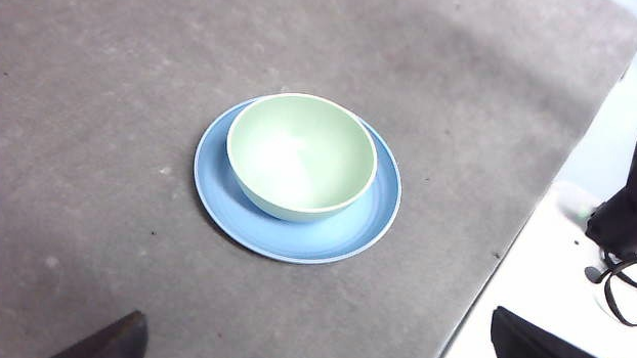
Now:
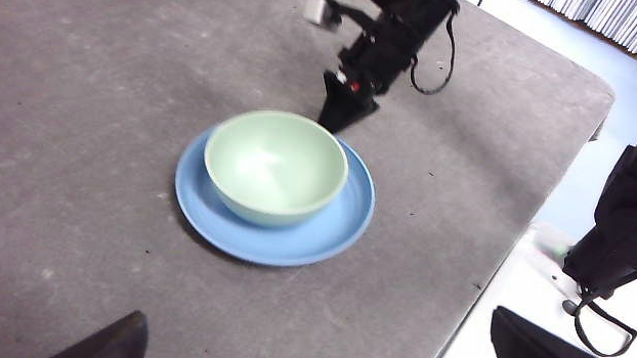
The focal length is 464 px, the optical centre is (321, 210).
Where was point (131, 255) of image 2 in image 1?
[136, 237]
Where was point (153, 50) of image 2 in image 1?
[143, 3]
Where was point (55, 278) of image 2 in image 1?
[60, 266]
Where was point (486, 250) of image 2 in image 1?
[506, 214]
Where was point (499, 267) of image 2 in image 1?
[518, 233]
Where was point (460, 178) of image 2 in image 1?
[478, 136]
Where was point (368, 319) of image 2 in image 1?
[383, 295]
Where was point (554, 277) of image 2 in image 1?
[576, 242]
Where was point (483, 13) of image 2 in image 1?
out of view
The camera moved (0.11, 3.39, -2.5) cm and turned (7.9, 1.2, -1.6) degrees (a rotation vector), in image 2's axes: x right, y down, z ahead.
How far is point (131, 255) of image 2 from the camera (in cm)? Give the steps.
Same point in image 1: (136, 237)
Lens distortion: small
With the camera's turn undone = (136, 237) rotated by (-7.9, -1.2, 1.6) degrees = (120, 297)
Disparity in y = 297 − 255 = 42 px
Pixels from centre = 297 − 210 = 87 px
Depth = (focal length × move down − pixels from centre × move ahead) / disparity = (464 × 3.39 − 87 × (-2.5)) / 42 = (1572.96 − (-217.5)) / 42 = 1790.46 / 42 = 42.6 cm
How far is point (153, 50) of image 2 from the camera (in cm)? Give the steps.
Same point in image 1: (143, 3)
Lens distortion: small
With the camera's turn undone = (143, 3) rotated by (-7.9, -1.2, 1.6) degrees = (146, 70)
Disparity in y = 70 − 50 = 20 px
Pixels from centre = 70 − 210 = -140 px
Depth = (focal length × move down − pixels from centre × move ahead) / disparity = (464 × 3.39 − (-140) × (-2.5)) / 20 = (1572.96 − 350) / 20 = 1222.96 / 20 = 61.1 cm
